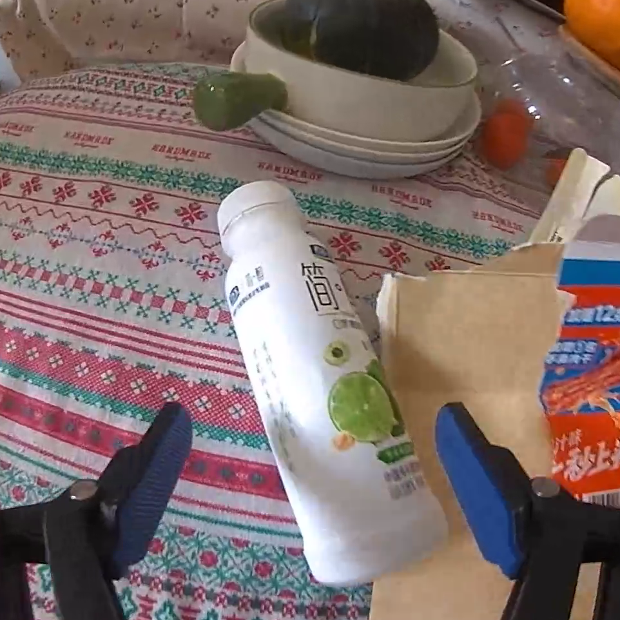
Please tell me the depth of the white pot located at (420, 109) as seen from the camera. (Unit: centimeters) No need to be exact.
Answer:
18
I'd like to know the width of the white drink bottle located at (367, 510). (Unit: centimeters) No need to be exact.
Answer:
4
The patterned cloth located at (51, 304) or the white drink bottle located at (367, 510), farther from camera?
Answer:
patterned cloth
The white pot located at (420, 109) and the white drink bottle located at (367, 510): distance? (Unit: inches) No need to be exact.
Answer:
7
